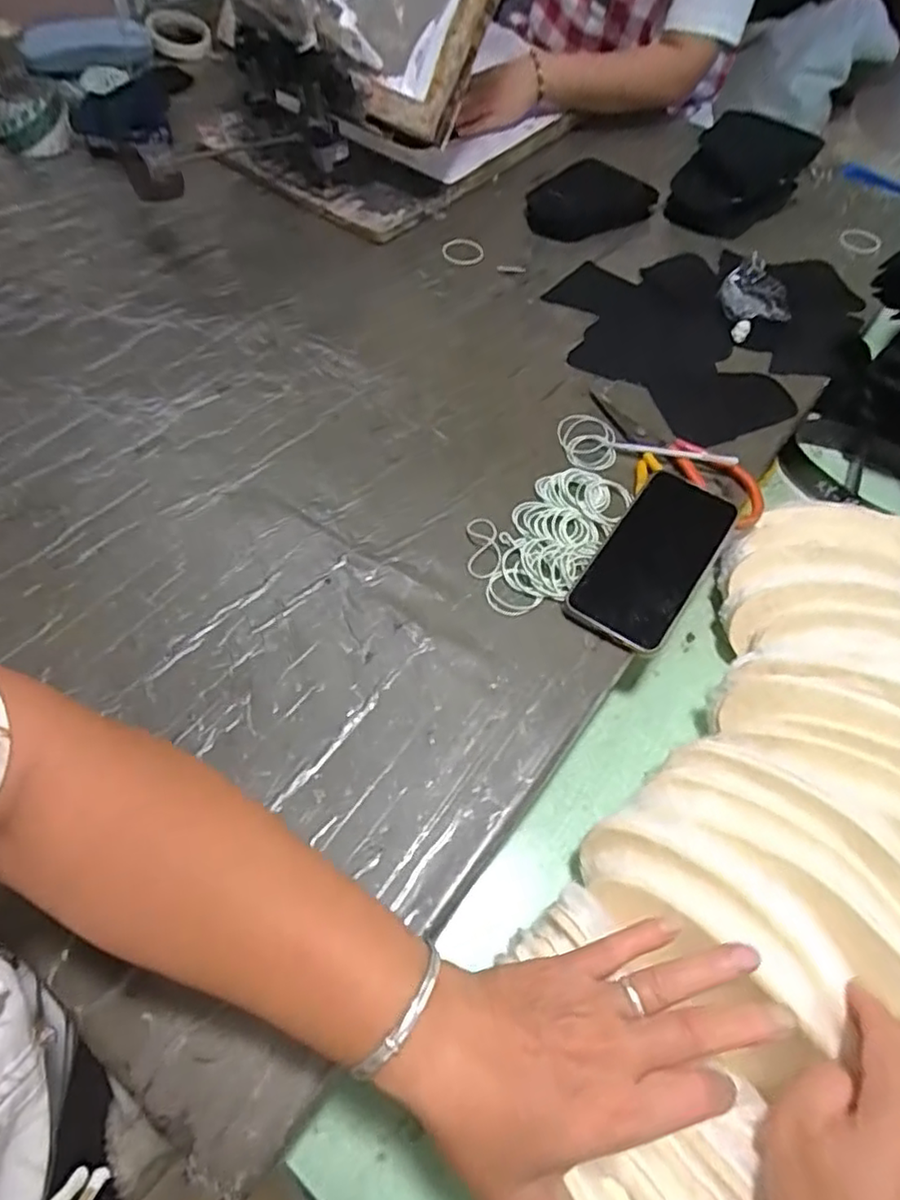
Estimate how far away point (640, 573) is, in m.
0.48
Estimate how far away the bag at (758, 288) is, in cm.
69.0
